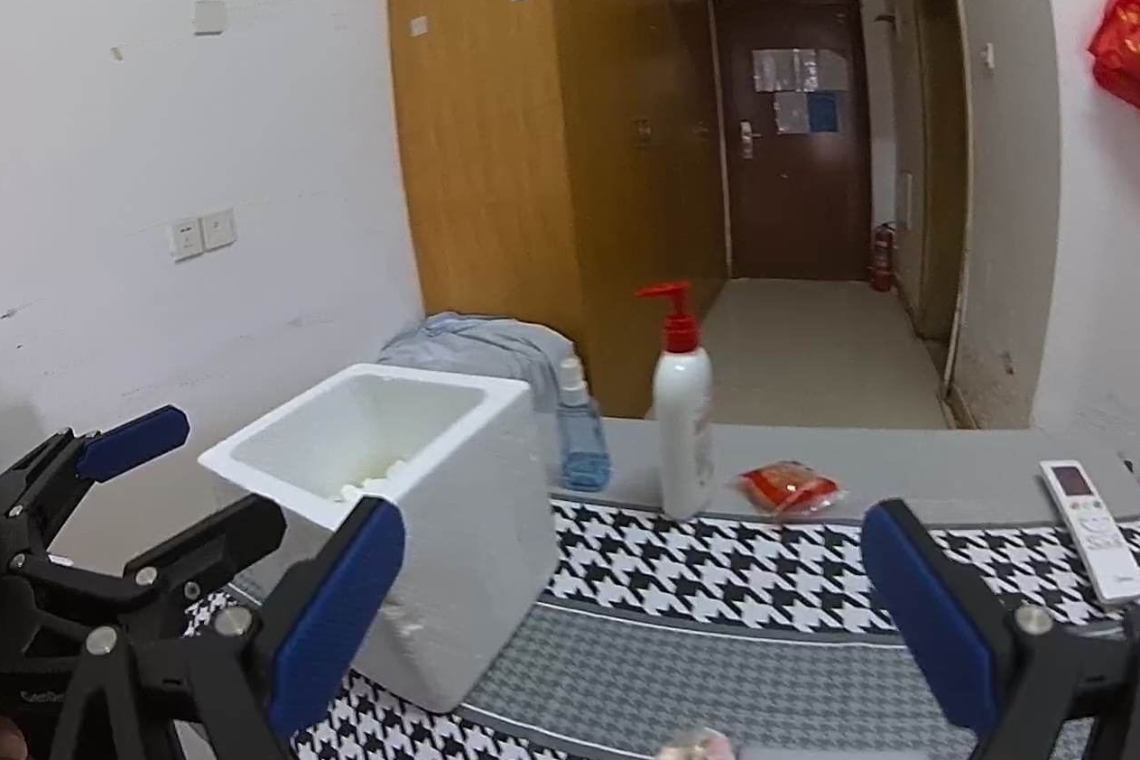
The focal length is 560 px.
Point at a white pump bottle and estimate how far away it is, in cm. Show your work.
Position in the image: (685, 415)
Edges: (652, 403), (712, 396)
Size in the image = √((712 − 652)² + (403 − 396)²) = 60 px
True size ≈ 4.9 cm
Distance = focal length × true size ÷ size in the image = 560 × 4.9 ÷ 60 = 45.7 cm
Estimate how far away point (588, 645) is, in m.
0.336
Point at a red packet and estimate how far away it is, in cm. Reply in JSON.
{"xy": [789, 487], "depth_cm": 44.7}
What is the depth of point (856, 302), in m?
3.297
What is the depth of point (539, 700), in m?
0.294
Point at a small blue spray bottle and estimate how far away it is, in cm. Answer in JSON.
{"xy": [581, 438], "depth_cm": 50.3}
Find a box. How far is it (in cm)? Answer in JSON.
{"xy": [450, 542], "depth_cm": 28.5}
